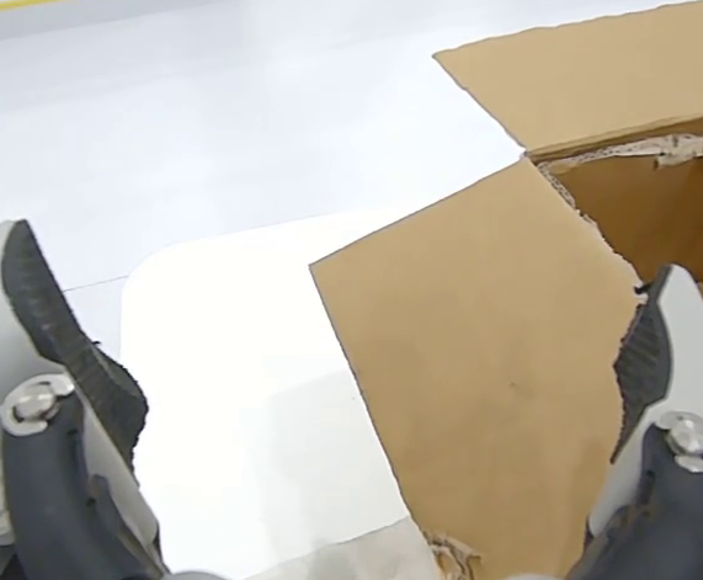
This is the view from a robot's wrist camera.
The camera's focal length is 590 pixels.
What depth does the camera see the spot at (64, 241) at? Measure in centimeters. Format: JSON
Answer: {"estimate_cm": 140.2}
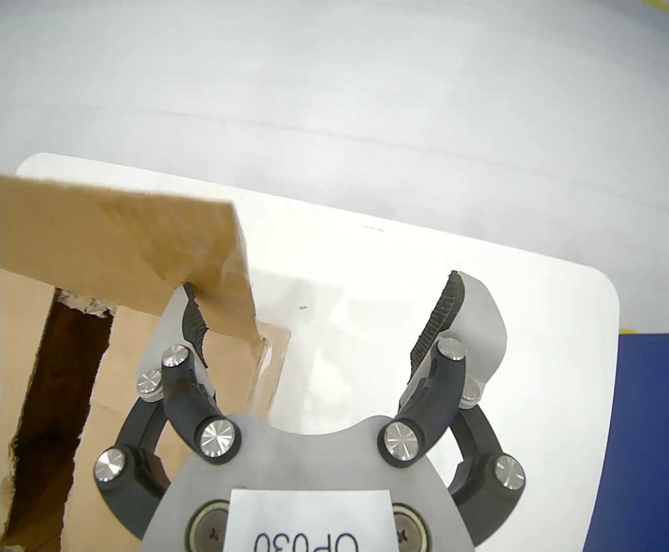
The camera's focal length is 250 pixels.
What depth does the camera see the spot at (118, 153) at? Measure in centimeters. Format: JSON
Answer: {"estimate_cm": 113.8}
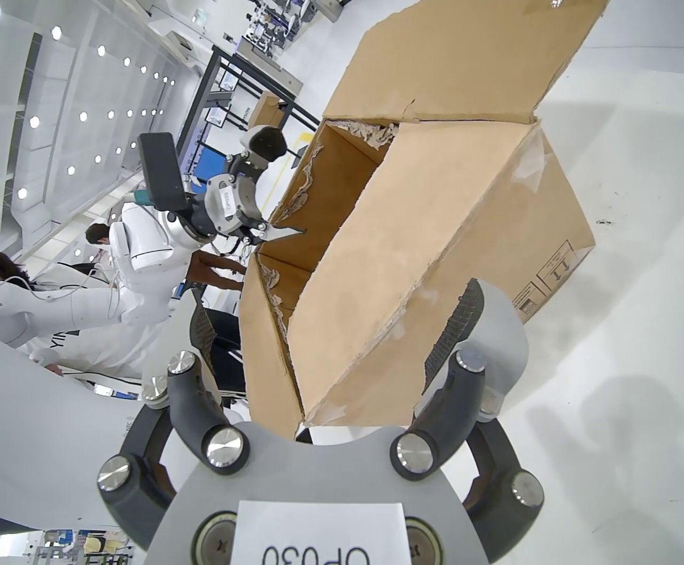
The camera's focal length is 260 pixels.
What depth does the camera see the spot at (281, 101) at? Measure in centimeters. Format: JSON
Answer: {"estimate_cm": 124.1}
